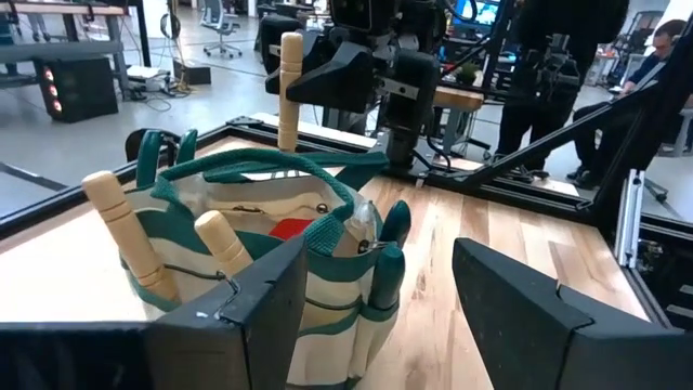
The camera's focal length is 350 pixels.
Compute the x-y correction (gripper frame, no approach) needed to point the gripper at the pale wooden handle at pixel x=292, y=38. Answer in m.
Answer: left by 0.052 and up by 0.078
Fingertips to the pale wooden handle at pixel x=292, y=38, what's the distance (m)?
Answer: 0.211
